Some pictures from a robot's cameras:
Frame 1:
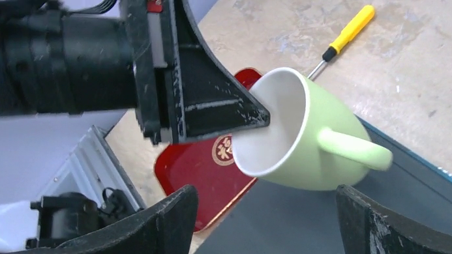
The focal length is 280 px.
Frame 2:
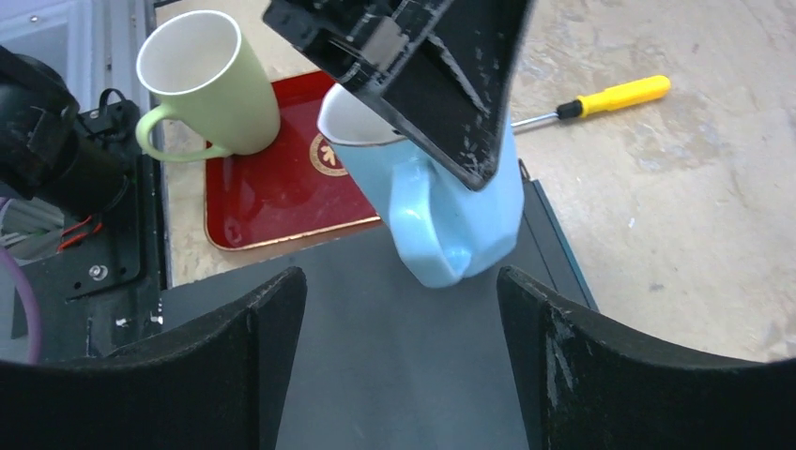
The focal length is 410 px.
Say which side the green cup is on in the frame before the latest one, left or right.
Right.

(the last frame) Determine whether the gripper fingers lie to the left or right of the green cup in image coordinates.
Right.

